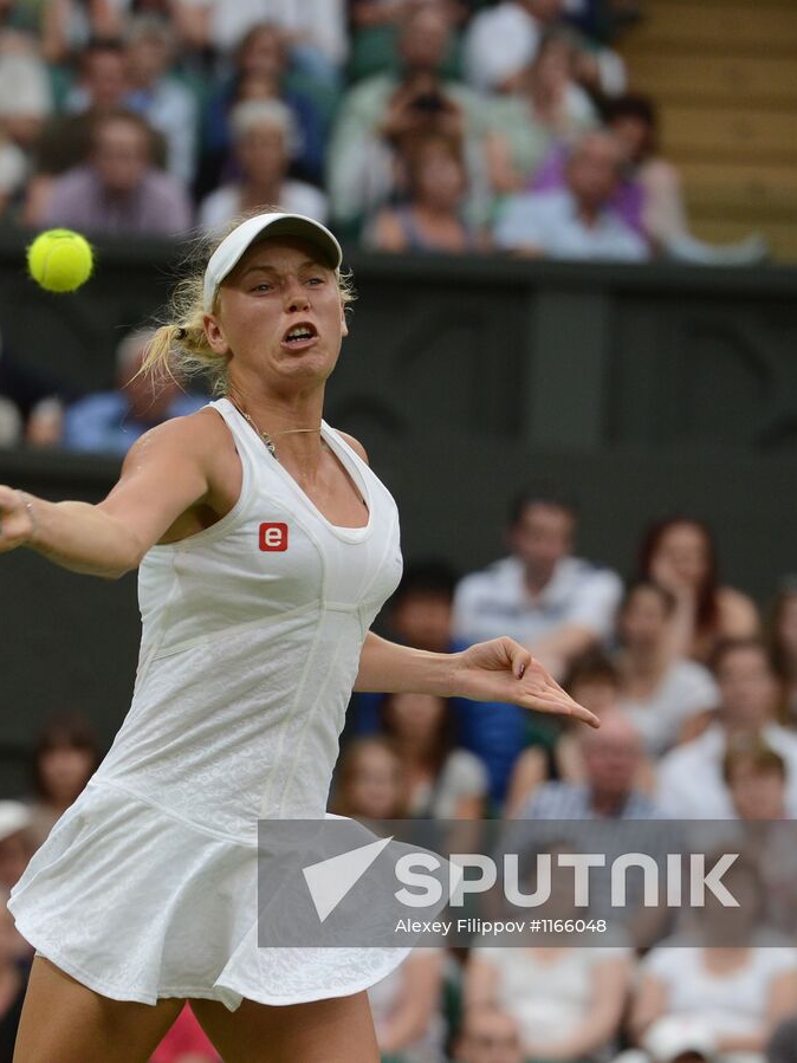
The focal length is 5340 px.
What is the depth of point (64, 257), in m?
9.750
